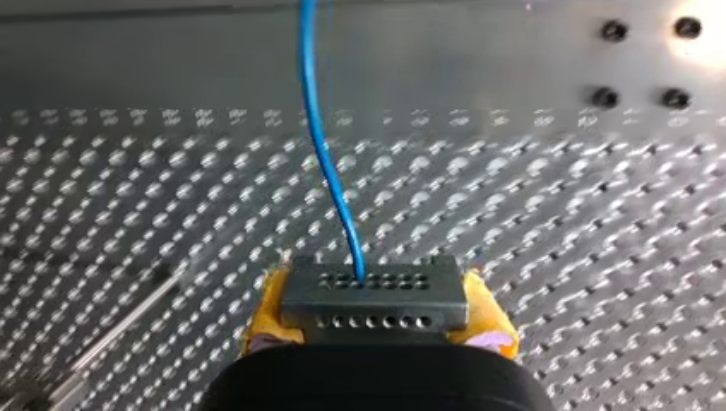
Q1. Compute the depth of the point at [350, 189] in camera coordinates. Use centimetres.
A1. Its depth is about 28.7 centimetres.

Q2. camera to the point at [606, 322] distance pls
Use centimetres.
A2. The camera is 28.9 centimetres from the point at [606, 322].

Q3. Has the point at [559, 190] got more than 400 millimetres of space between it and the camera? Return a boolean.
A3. False

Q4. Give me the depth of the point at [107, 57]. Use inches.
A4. Roughly 11.2 inches.

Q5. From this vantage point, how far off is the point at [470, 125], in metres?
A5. Around 0.260 metres.

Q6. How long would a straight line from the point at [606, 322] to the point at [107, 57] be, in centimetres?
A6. Approximately 31.3 centimetres.

